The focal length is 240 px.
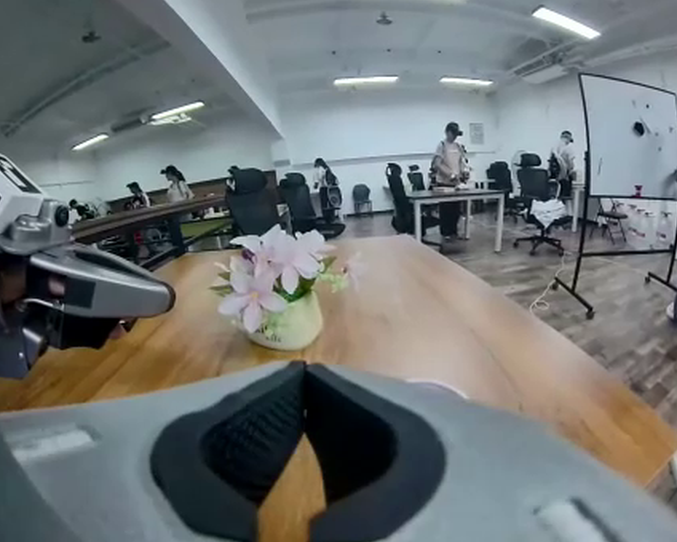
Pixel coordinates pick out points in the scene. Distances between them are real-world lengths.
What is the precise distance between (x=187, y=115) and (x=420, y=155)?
5.664 metres

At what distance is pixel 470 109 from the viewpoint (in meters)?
5.060

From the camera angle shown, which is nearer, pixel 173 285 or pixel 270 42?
pixel 173 285

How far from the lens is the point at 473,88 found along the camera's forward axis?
484.6 cm

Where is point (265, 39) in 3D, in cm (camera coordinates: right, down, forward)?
(-105.7, -372.2, 274.6)

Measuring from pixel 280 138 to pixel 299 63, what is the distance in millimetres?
1714

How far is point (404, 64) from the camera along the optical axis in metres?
4.084

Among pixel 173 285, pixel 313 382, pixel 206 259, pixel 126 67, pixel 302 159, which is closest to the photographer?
pixel 313 382

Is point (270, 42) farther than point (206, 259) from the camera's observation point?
Yes

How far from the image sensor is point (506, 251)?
9.672 feet

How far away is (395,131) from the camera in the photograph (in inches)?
206.95

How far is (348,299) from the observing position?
51.0 centimetres

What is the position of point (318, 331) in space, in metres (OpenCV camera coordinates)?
(-0.031, 0.100, 0.394)

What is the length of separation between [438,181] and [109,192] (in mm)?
7877

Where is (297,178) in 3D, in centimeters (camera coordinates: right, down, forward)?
(-49.7, -116.6, 285.9)

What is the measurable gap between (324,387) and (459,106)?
7.115 metres

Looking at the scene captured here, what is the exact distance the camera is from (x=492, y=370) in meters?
0.296

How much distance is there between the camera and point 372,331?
1.326 ft

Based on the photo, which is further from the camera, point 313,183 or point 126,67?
point 313,183

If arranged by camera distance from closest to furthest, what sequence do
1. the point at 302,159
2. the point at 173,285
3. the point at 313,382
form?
the point at 313,382, the point at 173,285, the point at 302,159

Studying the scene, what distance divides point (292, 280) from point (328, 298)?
0.241m

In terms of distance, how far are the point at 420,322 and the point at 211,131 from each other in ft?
20.926

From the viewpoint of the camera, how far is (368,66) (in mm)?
4028
